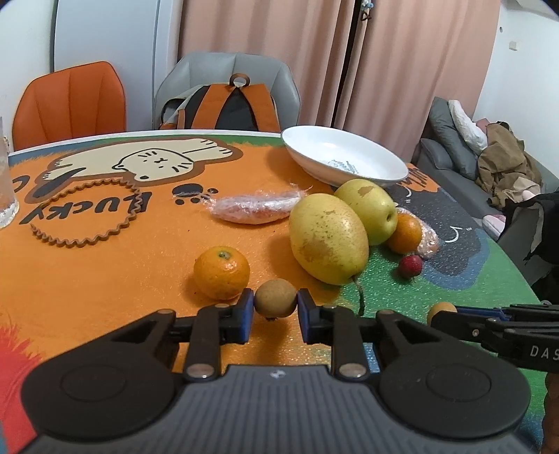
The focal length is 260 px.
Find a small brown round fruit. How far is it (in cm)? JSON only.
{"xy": [276, 295], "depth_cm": 13.9}
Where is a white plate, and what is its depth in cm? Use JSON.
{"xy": [336, 156], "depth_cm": 42.4}
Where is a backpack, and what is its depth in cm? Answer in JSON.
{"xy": [216, 106], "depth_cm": 65.7}
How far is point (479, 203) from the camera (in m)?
1.293
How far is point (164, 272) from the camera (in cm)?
19.2
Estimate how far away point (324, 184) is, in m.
0.351
